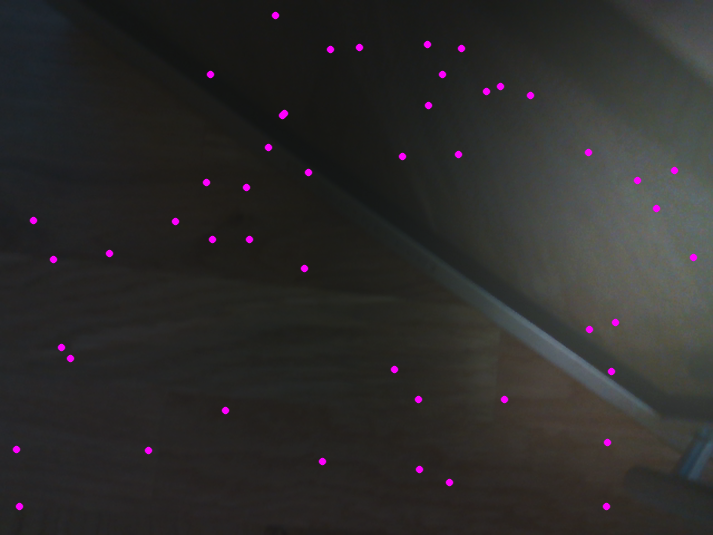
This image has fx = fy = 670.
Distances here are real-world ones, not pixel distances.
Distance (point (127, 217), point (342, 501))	15.4 cm
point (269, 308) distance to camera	29.9 cm
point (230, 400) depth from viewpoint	29.3 cm
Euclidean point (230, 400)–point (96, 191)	10.9 cm
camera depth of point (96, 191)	29.8 cm
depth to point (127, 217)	29.8 cm
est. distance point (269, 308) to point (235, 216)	4.4 cm
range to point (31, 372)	28.6 cm
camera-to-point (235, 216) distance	30.3 cm
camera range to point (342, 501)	29.2 cm
